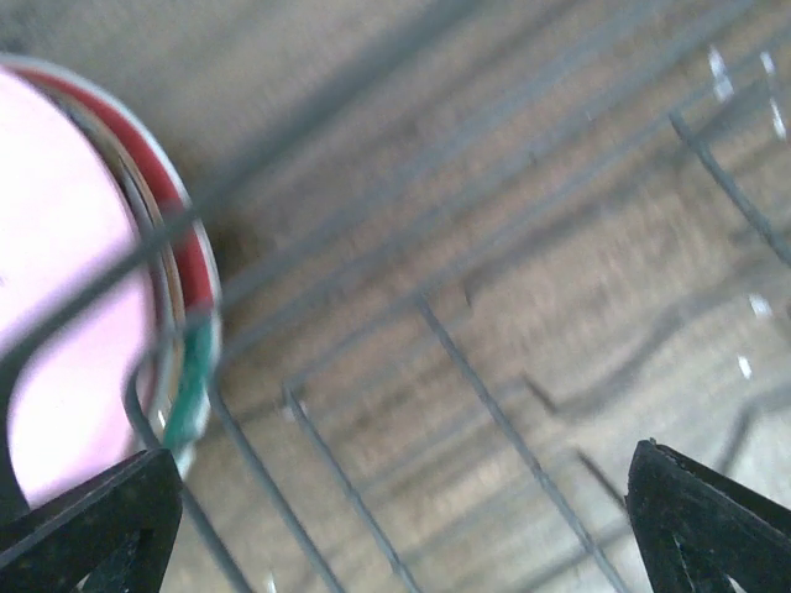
Under 20 in from my fingertips to the pink plate at pixel (64, 216)?
a) No
b) Yes
b

